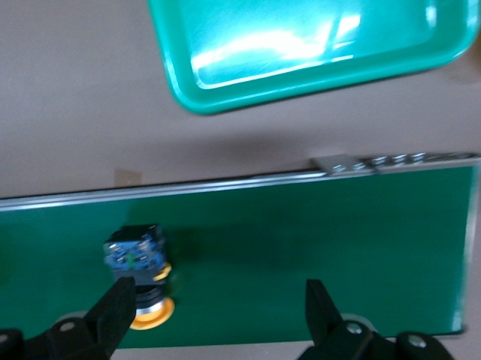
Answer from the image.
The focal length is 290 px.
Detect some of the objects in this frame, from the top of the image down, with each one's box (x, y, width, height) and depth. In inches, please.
- green plastic tray: [149, 0, 330, 113], 10.3 in
- green plastic tray: [0, 166, 478, 181], 9.0 in

